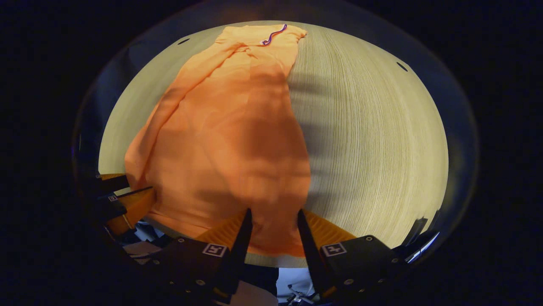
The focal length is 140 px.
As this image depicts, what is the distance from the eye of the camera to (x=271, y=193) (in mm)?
133

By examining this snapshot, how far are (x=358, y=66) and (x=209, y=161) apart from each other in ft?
1.05

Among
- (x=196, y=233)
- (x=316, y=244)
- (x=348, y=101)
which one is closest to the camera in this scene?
(x=316, y=244)

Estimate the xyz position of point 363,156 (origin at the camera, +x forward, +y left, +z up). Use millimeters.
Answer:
(138, -110, 0)

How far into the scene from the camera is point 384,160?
0.14 m

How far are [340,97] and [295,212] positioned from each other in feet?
0.58

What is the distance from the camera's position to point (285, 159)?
0.14 meters

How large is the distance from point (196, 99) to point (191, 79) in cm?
4.8

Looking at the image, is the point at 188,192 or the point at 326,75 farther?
the point at 326,75

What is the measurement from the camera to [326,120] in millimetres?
148

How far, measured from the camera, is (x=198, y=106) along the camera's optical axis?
150 mm

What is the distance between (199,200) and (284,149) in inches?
4.61

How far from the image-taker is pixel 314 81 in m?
0.16

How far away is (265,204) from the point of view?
13.2 cm

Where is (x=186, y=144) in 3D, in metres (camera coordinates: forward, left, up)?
(0.147, 0.110, 0.018)

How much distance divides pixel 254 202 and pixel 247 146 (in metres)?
0.07

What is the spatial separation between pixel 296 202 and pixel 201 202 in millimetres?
107

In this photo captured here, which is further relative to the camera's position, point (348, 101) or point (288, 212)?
point (348, 101)

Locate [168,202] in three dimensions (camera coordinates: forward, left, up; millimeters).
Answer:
(133, 140, -71)

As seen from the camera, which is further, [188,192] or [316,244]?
[188,192]

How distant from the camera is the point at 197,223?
131 mm

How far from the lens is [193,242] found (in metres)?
0.06

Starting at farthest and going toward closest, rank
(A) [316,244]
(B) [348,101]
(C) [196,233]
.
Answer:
1. (B) [348,101]
2. (C) [196,233]
3. (A) [316,244]
